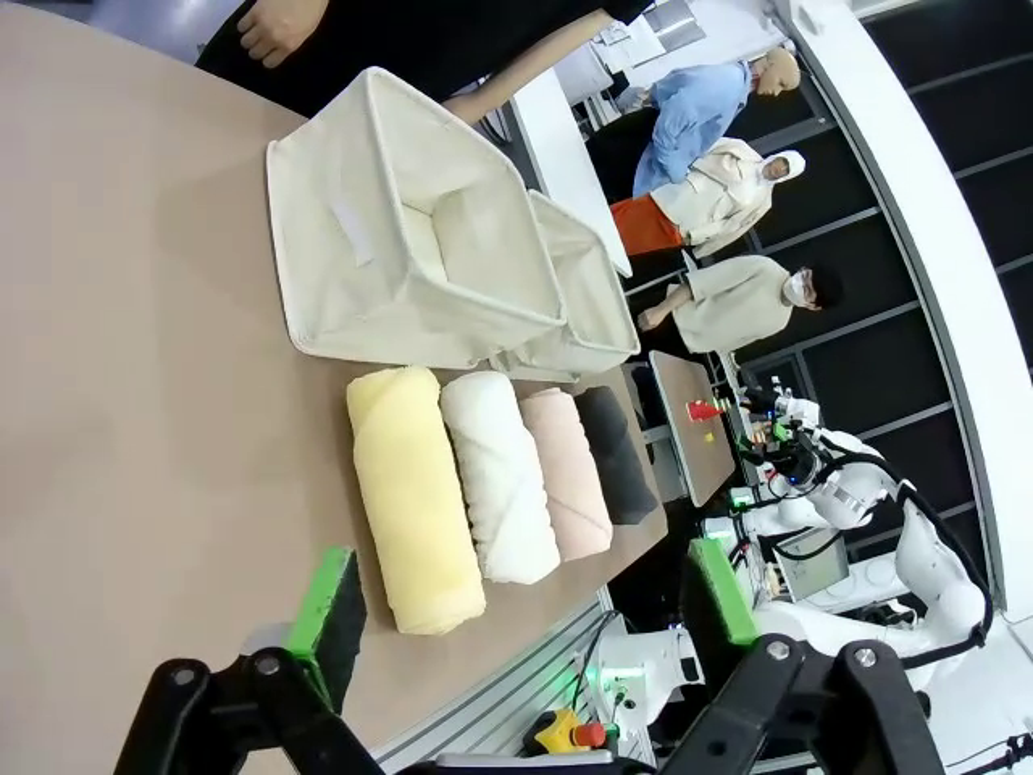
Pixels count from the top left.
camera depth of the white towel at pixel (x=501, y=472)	22 inches
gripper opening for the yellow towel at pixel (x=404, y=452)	3 inches
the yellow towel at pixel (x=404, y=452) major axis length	8 inches
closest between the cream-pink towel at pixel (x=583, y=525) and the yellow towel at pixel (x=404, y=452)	the yellow towel
